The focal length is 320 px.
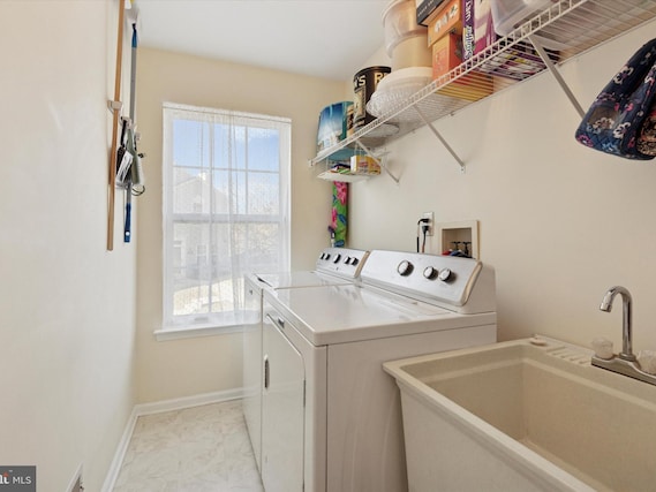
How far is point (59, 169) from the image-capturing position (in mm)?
1036

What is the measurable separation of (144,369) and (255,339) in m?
1.17

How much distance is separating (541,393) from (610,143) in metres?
0.77

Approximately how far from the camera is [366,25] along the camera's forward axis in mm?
2125

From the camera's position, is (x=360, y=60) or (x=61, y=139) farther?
(x=360, y=60)

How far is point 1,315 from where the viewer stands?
2.43 feet

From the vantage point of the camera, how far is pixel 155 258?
2.38 m

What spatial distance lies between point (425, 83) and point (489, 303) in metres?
0.95

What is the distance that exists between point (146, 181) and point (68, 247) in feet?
4.57

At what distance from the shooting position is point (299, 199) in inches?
109

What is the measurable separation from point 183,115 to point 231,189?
0.63 m

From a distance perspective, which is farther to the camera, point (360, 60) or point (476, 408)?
point (360, 60)

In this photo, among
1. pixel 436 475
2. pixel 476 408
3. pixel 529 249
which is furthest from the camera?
pixel 529 249

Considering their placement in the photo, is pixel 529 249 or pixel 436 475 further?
pixel 529 249

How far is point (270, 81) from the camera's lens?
267cm

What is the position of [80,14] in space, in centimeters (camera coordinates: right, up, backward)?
(-90, 85, -117)

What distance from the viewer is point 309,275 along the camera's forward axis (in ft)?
6.76

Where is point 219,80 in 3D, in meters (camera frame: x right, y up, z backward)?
(-0.85, 1.30, -2.54)

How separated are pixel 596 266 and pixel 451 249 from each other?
0.66 meters

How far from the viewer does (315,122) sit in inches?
111

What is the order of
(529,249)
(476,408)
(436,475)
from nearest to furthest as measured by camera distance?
(436,475)
(476,408)
(529,249)

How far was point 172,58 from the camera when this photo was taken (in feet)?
7.93

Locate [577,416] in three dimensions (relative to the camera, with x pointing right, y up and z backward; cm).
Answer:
(73, -50, -95)
